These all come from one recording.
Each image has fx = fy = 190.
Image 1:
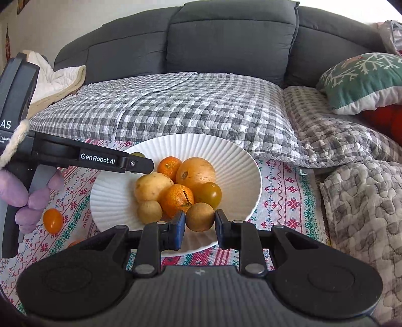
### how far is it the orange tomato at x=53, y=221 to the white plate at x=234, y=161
about 26.8 cm

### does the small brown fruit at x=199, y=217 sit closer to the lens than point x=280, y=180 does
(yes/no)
yes

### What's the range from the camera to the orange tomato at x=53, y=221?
about 19.2 cm

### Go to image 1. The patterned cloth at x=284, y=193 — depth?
about 23.1 cm

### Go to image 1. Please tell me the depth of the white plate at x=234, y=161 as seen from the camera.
about 25.2 cm

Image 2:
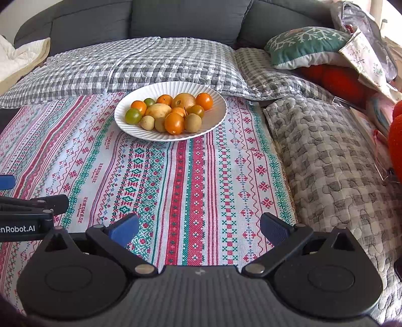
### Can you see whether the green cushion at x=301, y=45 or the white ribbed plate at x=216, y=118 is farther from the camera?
the green cushion

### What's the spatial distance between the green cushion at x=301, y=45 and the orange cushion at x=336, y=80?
about 14.4 cm

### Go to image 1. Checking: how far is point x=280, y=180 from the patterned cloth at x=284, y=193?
about 3.4 cm

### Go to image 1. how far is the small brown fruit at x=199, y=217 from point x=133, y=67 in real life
about 94.9 cm

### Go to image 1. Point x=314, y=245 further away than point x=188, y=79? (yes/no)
no

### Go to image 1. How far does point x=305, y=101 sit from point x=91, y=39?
about 132.8 cm

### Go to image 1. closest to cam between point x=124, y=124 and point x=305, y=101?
point x=124, y=124

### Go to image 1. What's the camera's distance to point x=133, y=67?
about 81.4 cm

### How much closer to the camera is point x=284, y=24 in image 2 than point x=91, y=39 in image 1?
27.0 cm

